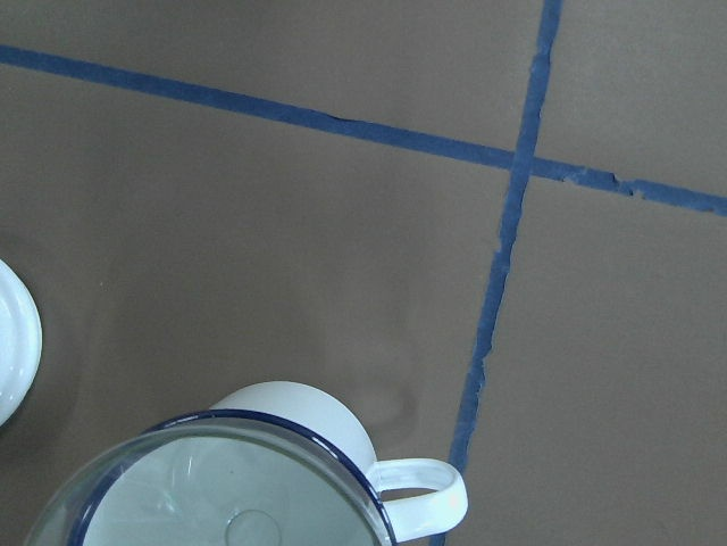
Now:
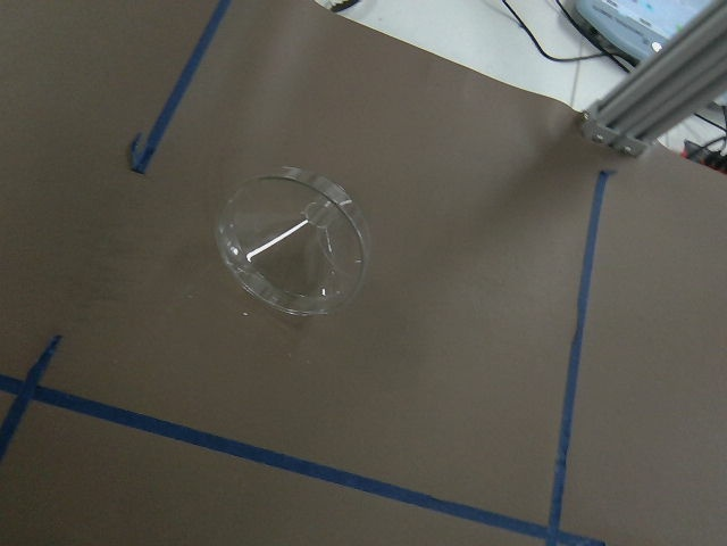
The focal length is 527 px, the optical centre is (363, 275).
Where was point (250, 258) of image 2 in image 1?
out of view
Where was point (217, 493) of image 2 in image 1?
[26, 114]
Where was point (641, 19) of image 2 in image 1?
out of view
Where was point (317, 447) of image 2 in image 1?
[151, 49]
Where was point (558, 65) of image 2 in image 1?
out of view
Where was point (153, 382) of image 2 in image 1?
out of view
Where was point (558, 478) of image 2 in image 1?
[529, 70]
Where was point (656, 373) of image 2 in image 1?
out of view
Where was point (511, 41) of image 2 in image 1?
out of view
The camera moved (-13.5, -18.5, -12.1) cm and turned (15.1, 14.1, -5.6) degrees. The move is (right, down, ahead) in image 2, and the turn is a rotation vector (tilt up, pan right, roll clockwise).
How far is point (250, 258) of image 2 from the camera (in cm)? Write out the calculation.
Match in image 1: out of view, so can't triangulate
Estimated depth ≈ 41.2 cm
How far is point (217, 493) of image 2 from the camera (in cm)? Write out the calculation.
Match in image 1: (26, 114)
Lens distortion: small
With the camera's turn undone = (26, 114) rotated by (-15.1, -14.1, 5.6) degrees = (-151, 197)
Disparity in x = -151 - 217 = -368 px
Pixels from centre = -151 - 363 = -514 px
Depth = (focal length * move right - pixels from centre * move ahead) / disparity = (527 * (-13.5) - (-514) * (-12.1)) / (-368) = (-7114.5 - 6219.4) / (-368) = -13333.9 / (-368) = 36.2 cm
